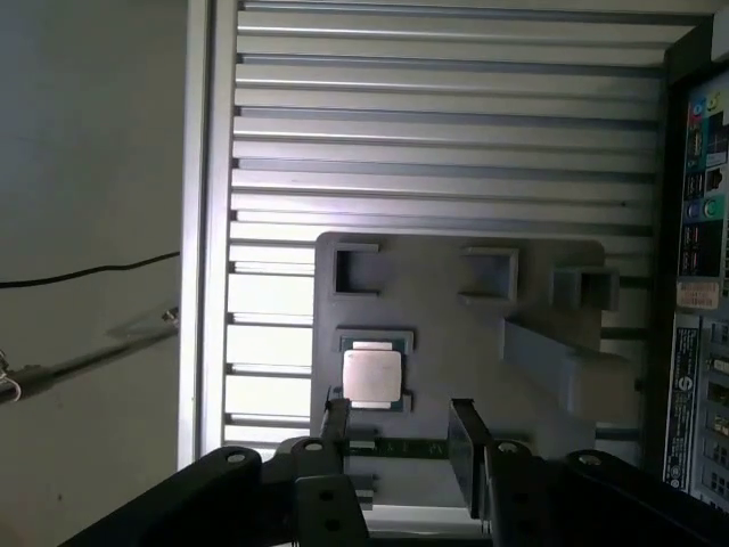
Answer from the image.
Question: How far back from the lens is point (x=68, y=423)?
Answer: 47.8 inches.

Question: What's the camera depth reading for point (x=588, y=261)?
Answer: 13.2 inches.

Question: Depth to point (x=478, y=486), please.
Answer: 4.6 inches.

Question: camera to point (x=18, y=430) distance pls
Answer: 48.0 inches.

Question: Find the distance between point (x=657, y=394) and the camera.
Answer: 12.9 inches.

Question: Identify the one closer to the camera: point (x=350, y=254) or point (x=39, y=413).
Answer: Point (x=350, y=254).

Question: Can you estimate how far point (x=350, y=254) is from point (x=18, y=430)?
Answer: 53.5 inches.

